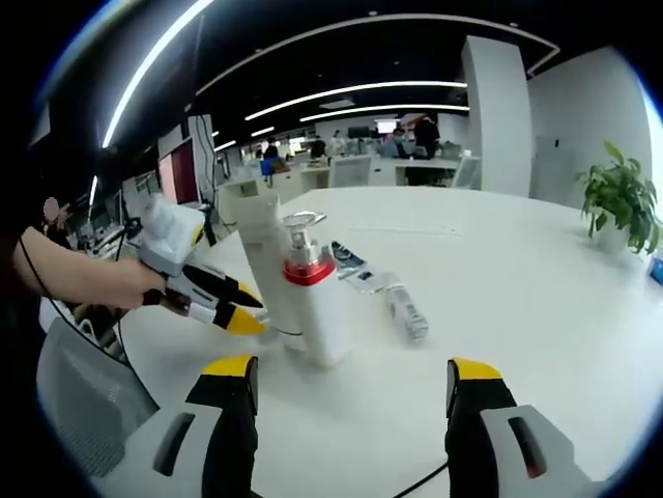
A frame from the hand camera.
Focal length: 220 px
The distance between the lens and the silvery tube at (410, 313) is 24.9 centimeters.
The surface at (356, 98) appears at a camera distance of 421.8 centimeters.
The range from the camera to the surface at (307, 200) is 96.9 centimeters.
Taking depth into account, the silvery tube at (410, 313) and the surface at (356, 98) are 557.6 centimeters apart.
